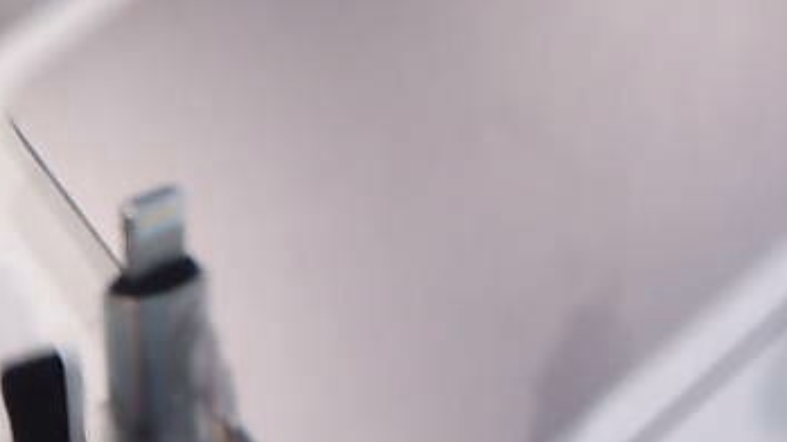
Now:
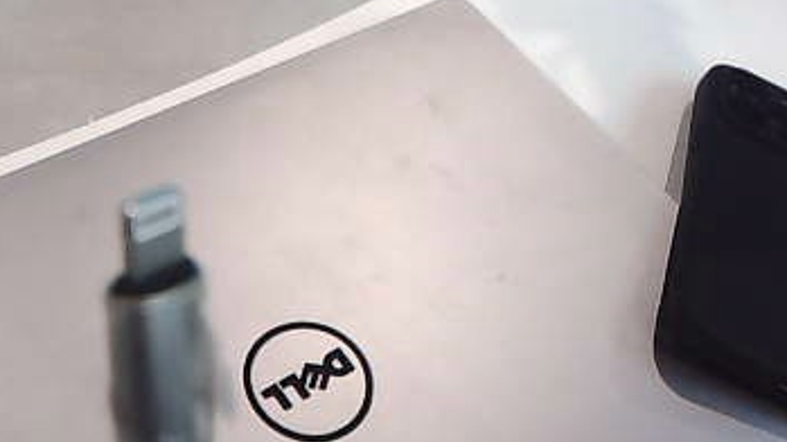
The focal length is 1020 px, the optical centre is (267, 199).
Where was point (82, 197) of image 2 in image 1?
out of view
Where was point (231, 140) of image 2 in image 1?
out of view
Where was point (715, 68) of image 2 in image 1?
out of view
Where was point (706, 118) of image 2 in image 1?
out of view
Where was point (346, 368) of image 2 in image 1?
out of view
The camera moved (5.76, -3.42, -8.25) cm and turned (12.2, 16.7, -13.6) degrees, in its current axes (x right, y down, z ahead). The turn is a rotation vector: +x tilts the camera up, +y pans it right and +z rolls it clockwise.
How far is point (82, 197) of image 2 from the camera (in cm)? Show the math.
In image 1: out of view, so can't triangulate
Depth by eye ≈ 33.9 cm
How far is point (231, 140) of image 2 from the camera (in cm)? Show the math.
In image 1: out of view, so can't triangulate
Depth by eye ≈ 36.3 cm
